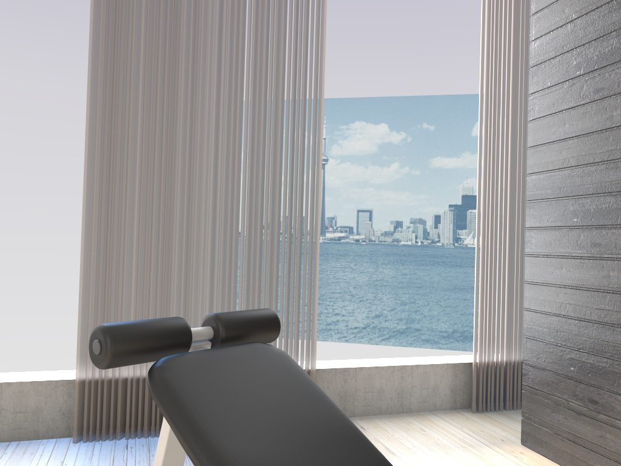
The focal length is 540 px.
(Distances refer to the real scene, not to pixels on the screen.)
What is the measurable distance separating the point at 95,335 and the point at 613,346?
1893 mm

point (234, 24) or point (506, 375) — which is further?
point (506, 375)

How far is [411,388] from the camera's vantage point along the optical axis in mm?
2944

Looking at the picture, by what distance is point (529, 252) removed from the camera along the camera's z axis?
2.51 metres

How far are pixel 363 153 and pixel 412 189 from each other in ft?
11.9

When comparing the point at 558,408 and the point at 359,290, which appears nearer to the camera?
the point at 558,408

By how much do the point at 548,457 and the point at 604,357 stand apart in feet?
1.86

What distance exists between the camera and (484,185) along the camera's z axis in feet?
9.87

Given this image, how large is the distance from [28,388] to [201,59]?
1.68 meters

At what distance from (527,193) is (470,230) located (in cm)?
2929

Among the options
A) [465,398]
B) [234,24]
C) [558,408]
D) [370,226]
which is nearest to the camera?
[558,408]

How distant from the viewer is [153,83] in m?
2.47

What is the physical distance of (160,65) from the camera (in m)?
2.48

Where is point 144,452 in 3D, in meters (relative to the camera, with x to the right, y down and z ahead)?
(-0.71, 0.93, 2.29)

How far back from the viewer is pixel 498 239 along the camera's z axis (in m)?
3.07

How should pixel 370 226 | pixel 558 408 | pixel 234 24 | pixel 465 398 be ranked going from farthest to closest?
pixel 370 226
pixel 465 398
pixel 234 24
pixel 558 408

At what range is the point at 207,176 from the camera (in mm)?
2573

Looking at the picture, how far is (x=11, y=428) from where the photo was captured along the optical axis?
2357mm

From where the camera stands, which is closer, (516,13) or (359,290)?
(516,13)

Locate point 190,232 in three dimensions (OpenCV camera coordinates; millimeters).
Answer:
(-564, -1, 2518)

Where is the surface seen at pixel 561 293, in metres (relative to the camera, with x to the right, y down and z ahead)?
(1.08, 0.26, 2.31)

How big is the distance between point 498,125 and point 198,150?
1685 millimetres

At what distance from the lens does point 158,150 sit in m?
2.49
